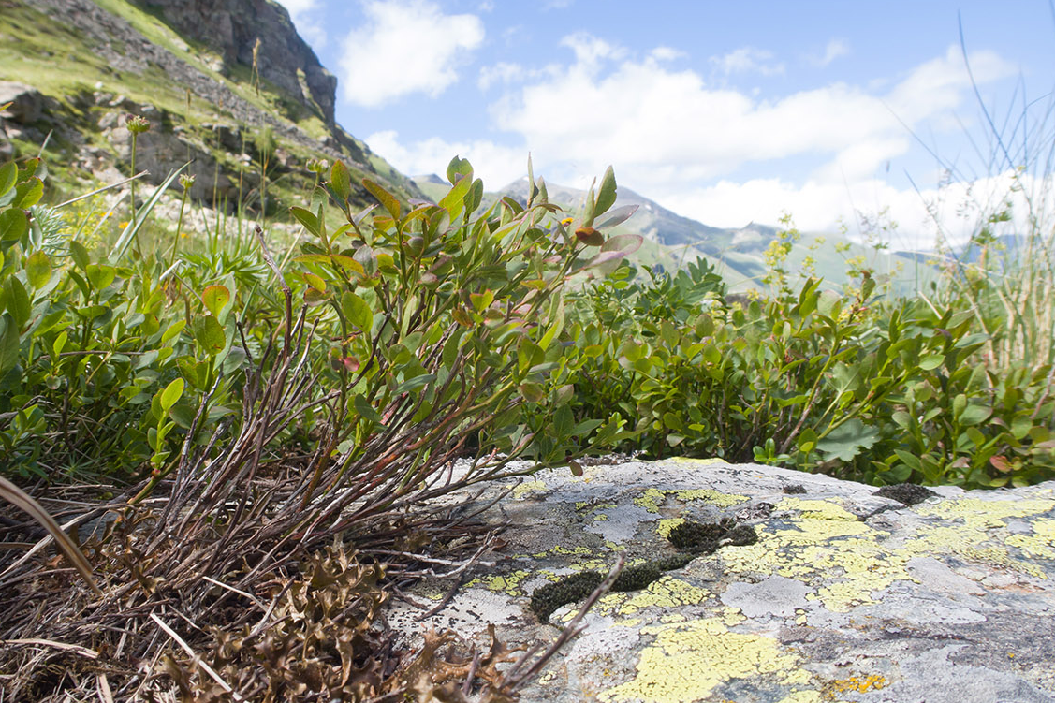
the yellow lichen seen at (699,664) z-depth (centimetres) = 26.4
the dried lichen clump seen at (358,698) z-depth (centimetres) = 24.2
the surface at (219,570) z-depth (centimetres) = 30.9
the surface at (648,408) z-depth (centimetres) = 49.8
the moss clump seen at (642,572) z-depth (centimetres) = 32.1
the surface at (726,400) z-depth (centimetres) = 51.3
